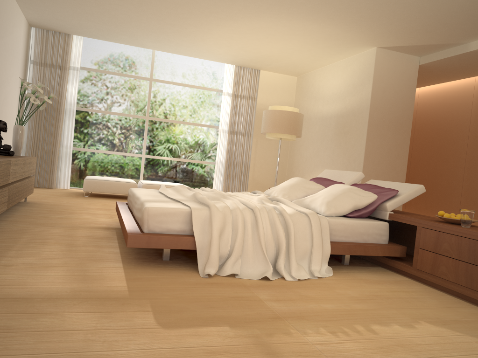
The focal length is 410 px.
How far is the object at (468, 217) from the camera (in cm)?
334.0
